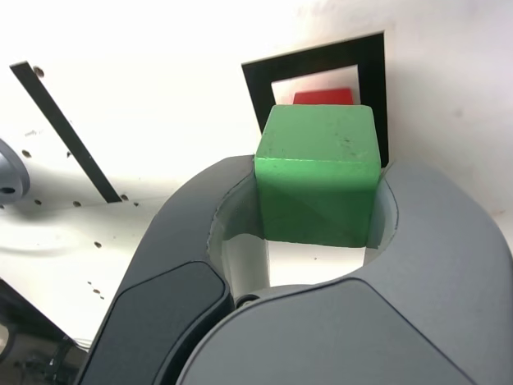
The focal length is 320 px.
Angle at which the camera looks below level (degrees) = 50
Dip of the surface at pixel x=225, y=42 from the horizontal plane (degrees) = 0
